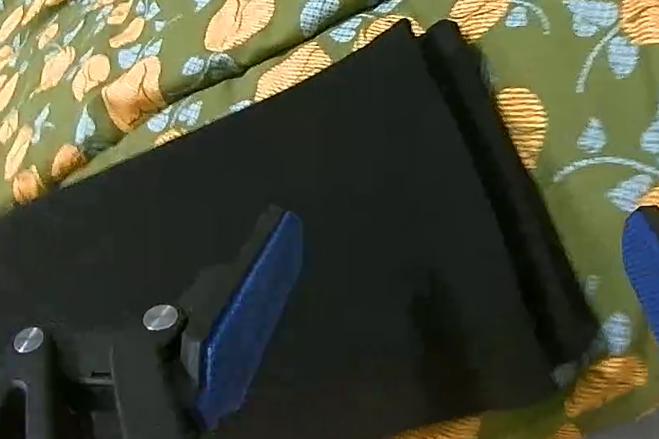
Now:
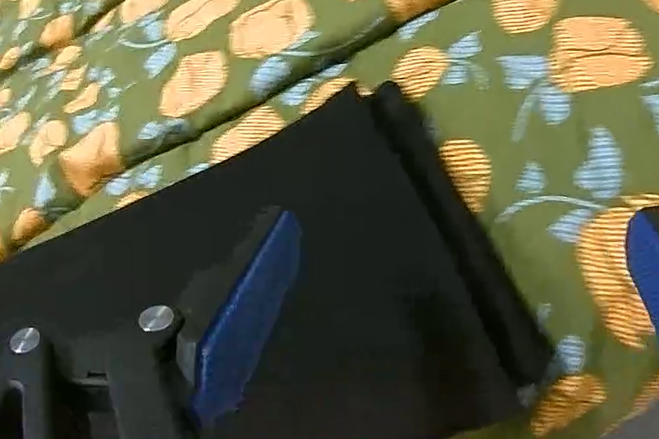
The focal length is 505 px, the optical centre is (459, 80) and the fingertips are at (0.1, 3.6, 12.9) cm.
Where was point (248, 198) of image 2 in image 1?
[286, 145]
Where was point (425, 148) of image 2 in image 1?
[480, 95]
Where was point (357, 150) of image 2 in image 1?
[405, 96]
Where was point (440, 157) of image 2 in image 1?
[496, 106]
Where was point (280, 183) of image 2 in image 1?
[320, 131]
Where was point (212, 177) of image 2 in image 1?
[253, 117]
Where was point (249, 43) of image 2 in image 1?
out of view
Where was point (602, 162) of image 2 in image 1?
out of view
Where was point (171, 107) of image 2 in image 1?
[216, 41]
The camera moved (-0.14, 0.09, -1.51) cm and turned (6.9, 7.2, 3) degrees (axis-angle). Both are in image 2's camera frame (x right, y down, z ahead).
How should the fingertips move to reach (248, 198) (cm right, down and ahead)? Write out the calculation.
Match in image 1: (286, 145)
Lens distortion: too large to triangulate
Depth ~ 17.5 cm
Right of the camera ~ -8.0 cm
Down from the camera ~ 4.5 cm
Offset = (right, down, depth) - fingertips = (-8.0, 4.5, 17.5) - (0.1, 3.6, 12.9) = (-8.1, 0.9, 4.6) cm
Is that point where the fingertips would close? no
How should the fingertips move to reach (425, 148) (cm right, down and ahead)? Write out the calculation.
Match in image 1: (480, 95)
Lens distortion: too large to triangulate
Depth ~ 17.8 cm
Right of the camera = (x - centre x) * depth / focal length = (425 - 459) * 17.8 / 505 = -1.2 cm
Down from the camera = (y - centre y) * depth / focal length = (148 - 80) * 17.8 / 505 = 2.4 cm
Offset = (right, down, depth) - fingertips = (-1.2, 2.4, 17.8) - (0.1, 3.6, 12.9) = (-1.3, -1.2, 4.9) cm
Is that point where the fingertips would close? no
